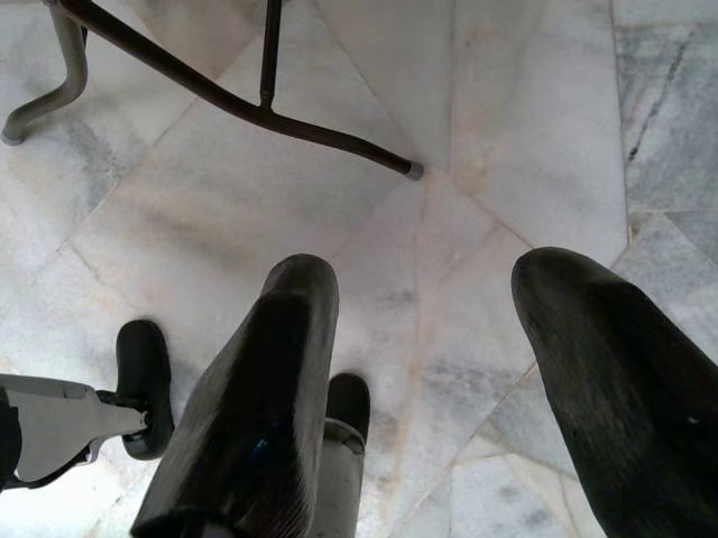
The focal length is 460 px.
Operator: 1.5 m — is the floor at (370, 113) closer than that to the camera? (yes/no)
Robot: Yes
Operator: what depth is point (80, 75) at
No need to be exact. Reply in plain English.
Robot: The distance between the camera and point (80, 75) comes out to 0.53 m.
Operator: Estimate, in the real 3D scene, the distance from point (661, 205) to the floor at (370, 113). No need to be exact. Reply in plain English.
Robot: The Euclidean distance from point (661, 205) to the floor at (370, 113) measures 0.44 m.
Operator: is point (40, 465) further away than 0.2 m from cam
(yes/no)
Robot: Yes
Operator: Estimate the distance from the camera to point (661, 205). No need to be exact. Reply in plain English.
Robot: From where the picture was taken, point (661, 205) is about 0.65 m away.
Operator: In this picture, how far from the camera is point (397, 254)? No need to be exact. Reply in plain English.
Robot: From the lens, point (397, 254) is about 0.65 m away.
